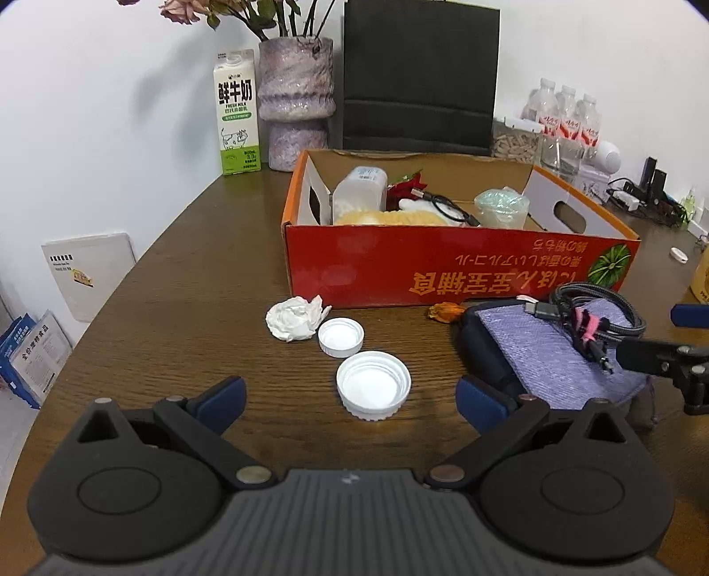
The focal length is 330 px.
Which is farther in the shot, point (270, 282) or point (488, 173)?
point (488, 173)

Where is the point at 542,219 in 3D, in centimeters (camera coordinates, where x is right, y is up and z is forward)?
(25.7, 10.5, 38.6)

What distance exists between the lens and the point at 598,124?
50.8 cm

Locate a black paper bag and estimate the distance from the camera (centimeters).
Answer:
[419,75], 44.3 centimeters

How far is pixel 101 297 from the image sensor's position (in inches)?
33.28

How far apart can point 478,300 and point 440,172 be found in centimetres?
22.8

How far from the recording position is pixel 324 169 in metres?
0.400

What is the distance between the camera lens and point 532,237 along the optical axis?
8.54 inches

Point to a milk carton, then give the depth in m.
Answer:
[236,115], 0.489 m

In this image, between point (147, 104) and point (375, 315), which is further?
point (147, 104)

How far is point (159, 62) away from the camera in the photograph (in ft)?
1.575

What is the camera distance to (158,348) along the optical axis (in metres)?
0.215

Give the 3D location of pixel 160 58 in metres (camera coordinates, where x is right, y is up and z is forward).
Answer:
(-0.407, 0.505, 0.474)

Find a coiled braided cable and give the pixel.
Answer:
[594,313]

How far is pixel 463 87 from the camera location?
0.446m

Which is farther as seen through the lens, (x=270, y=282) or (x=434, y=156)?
(x=434, y=156)

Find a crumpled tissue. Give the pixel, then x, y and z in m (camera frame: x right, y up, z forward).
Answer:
[295, 318], at (-0.038, -0.014, 0.222)

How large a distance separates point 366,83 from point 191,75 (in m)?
0.376

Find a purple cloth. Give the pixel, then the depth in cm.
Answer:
(550, 355), 17.0 cm

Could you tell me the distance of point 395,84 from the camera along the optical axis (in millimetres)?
454

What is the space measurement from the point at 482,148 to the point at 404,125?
14.4 centimetres

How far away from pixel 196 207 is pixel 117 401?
1.087 ft

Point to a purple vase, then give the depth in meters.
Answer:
[296, 104], 0.458 meters
